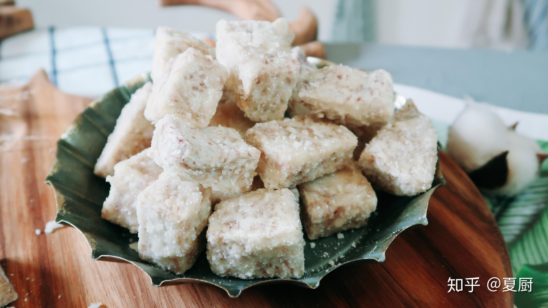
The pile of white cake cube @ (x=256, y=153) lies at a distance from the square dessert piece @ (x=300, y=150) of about 19 mm.
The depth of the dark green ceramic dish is 206 mm.
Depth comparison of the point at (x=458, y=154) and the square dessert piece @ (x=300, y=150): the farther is the point at (x=458, y=154).
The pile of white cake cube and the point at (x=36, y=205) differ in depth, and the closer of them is the pile of white cake cube.
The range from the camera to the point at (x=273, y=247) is 180 mm.
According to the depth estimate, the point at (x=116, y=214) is 207 mm from the camera.
